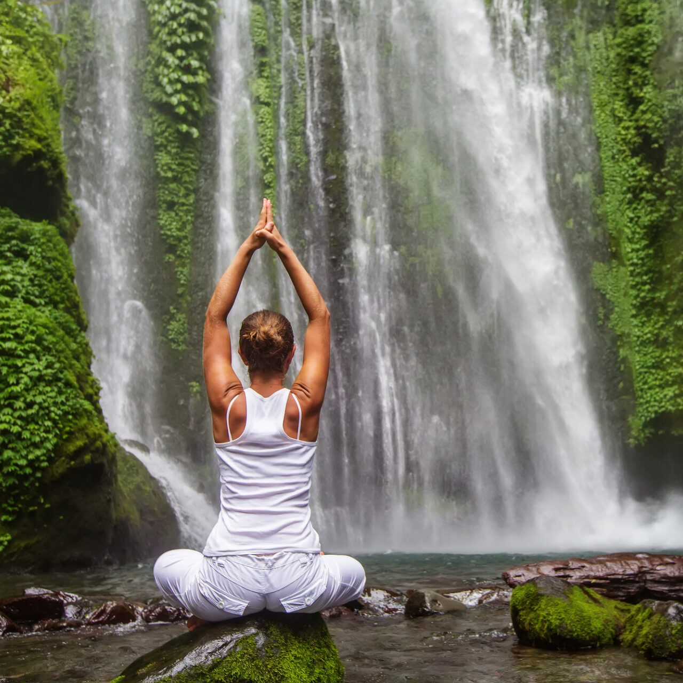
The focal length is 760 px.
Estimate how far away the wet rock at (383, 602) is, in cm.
596.1
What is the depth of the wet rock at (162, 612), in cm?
561.3
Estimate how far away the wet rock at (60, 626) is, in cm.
530.9
